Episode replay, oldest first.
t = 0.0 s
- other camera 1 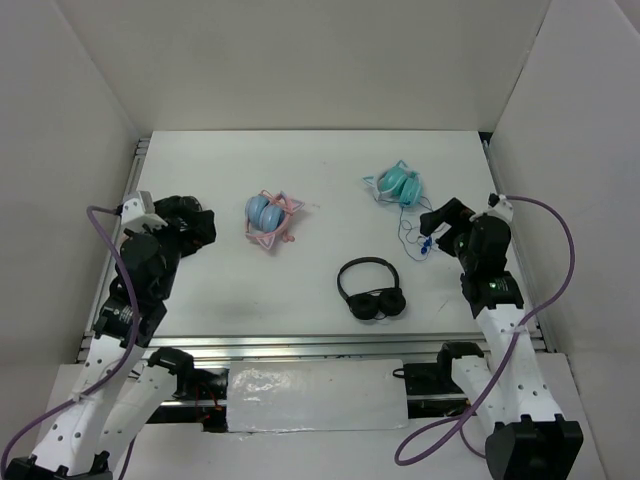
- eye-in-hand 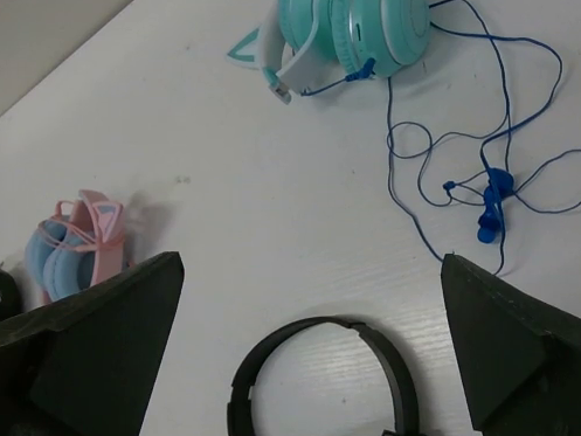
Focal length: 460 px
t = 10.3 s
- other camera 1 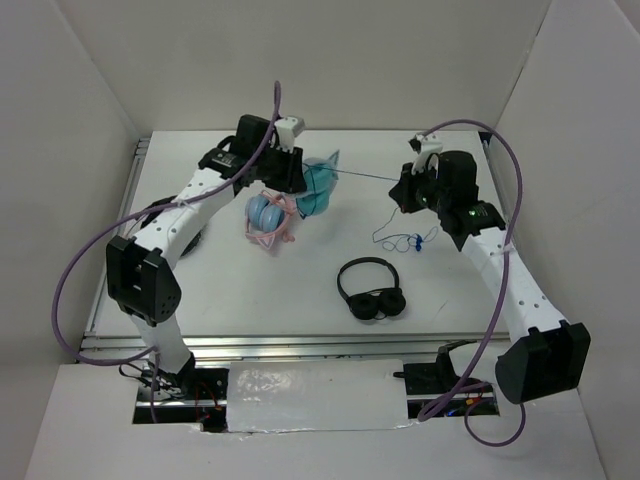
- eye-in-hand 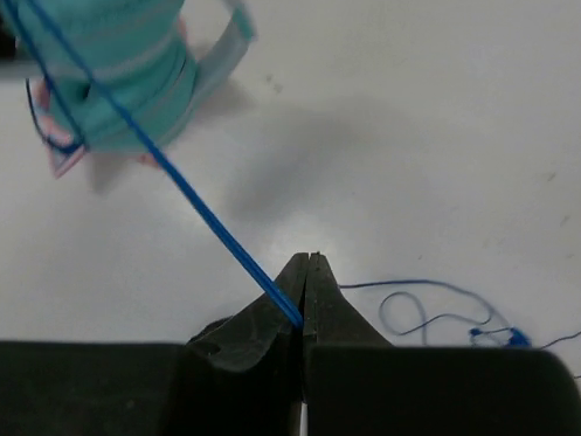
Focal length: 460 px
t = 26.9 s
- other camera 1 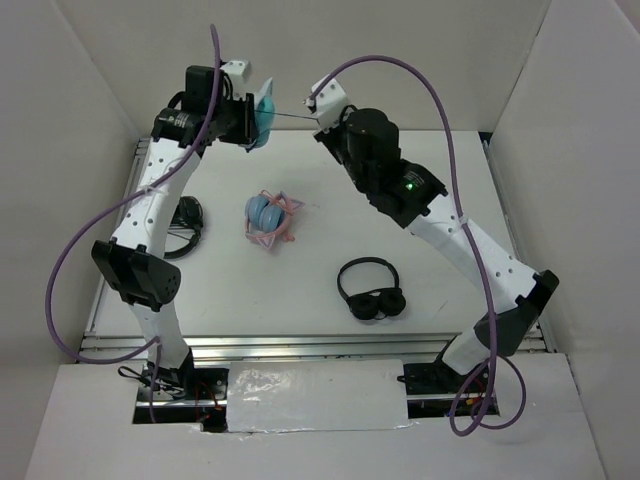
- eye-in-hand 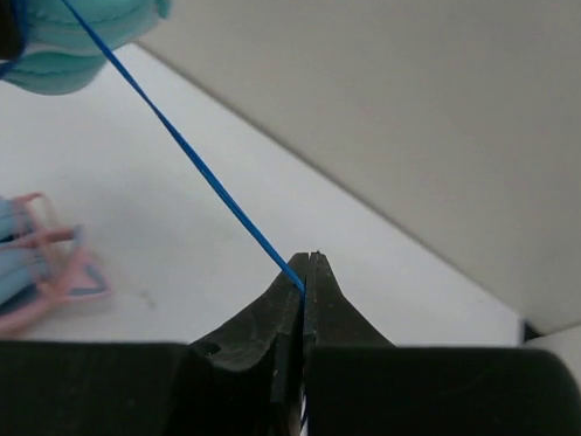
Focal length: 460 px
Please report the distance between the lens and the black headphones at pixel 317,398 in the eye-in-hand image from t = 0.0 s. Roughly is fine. Maybe 360 mm.
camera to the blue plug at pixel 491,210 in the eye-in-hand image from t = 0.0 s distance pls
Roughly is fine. About 293 mm.
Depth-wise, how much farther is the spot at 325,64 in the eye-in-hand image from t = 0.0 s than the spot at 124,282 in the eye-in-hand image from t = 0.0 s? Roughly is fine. The spot at 325,64 in the eye-in-hand image from t = 0.0 s is farther by 264 mm.
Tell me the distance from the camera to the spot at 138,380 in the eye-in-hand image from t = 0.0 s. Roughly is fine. 123 mm.
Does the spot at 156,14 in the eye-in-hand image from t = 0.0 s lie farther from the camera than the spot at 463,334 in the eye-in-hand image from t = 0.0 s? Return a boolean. True
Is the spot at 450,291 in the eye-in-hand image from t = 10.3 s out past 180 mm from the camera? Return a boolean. True
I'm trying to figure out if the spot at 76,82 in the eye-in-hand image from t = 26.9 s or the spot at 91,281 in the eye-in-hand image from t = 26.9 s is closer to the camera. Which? The spot at 76,82 in the eye-in-hand image from t = 26.9 s, by the look of it.
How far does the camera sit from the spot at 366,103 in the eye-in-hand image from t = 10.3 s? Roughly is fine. The camera is 405 mm from the spot at 366,103 in the eye-in-hand image from t = 10.3 s.
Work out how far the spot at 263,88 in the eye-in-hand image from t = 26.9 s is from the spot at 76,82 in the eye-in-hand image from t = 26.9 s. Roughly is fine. Straight line: 383 mm.
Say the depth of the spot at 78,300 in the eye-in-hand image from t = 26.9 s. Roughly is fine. 508 mm from the camera.
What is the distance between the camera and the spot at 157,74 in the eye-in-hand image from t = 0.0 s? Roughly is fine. I'd say 579 mm.
